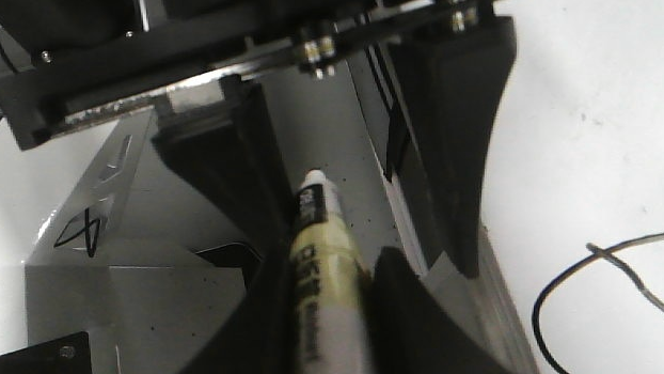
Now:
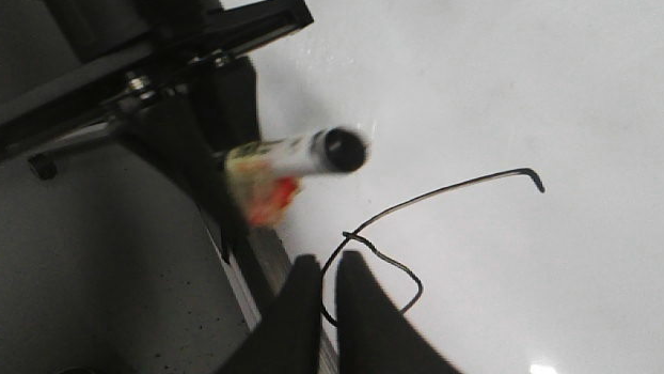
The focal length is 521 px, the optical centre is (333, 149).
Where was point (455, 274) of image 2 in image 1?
out of view
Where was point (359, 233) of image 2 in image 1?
[615, 253]
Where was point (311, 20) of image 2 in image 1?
moved
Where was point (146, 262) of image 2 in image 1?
[306, 155]
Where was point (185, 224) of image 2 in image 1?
[346, 124]
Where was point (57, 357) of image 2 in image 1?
[223, 227]
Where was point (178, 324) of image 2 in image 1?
hidden
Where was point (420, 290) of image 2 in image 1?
out of view
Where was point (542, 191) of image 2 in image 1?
out of view
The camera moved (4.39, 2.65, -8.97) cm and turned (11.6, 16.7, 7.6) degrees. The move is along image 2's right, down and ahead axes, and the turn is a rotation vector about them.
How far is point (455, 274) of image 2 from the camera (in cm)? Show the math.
Match in image 1: out of view, so can't triangulate
Estimated depth ≈ 29.4 cm
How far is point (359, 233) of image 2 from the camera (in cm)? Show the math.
Match in image 1: (615, 253)
Lens distortion: small
With the camera's turn undone = (615, 253) rotated by (-11.6, -16.7, -7.6) degrees = (467, 324)
Shift in x = 467 - 359 = 108 px
Pixels from centre = 467 - 333 = 134 px
Depth = (focal length × move right - pixels from centre × move ahead) / shift = (521 × 4.39 - 134 × (-8.97)) / 108 = (2287.19 - (-1201.98)) / 108 = 3489.17 / 108 = 32.3 cm
